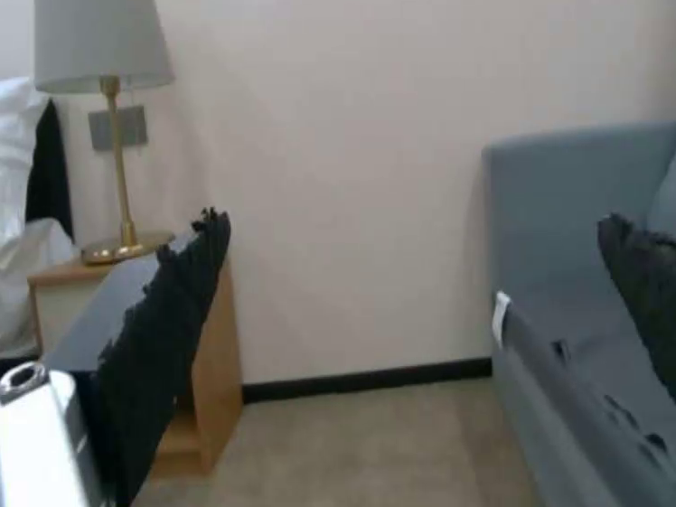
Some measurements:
What distance is the surface at (377, 213) from the camera at?
A. 5 ft B. 10 ft

A

Report the depth value at the surface at (403, 392).
A. 5 ft B. 9 ft

A

The surface at (622, 151) to the surface at (403, 392), how far?
A. 12 ft B. 6 ft C. 3 ft D. 1 ft

C

If I'm looking through this camera, how far away is the surface at (622, 151)?
A. 4 ft B. 2 ft C. 6 ft

A

How far is the surface at (277, 94) from me, looking through this camera? Round it.

4 ft

Let me know the depth of the surface at (157, 32).
A. 2 ft B. 1 ft C. 4 ft

C

